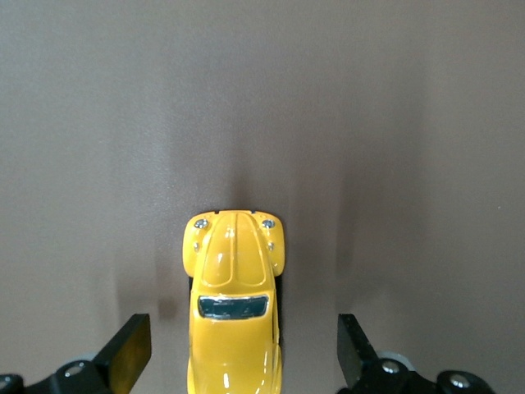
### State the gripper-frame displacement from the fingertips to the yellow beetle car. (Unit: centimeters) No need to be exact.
left by 0 cm, up by 2 cm, back by 3 cm

